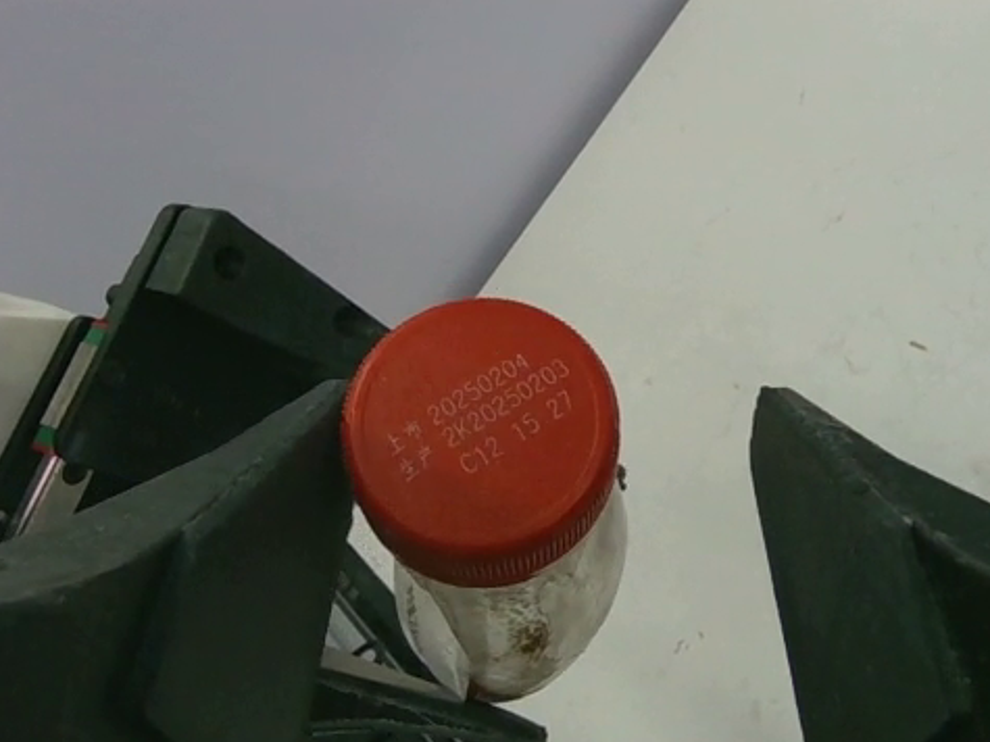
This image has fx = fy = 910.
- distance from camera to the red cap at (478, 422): 0.125m.
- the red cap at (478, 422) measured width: 0.037m.
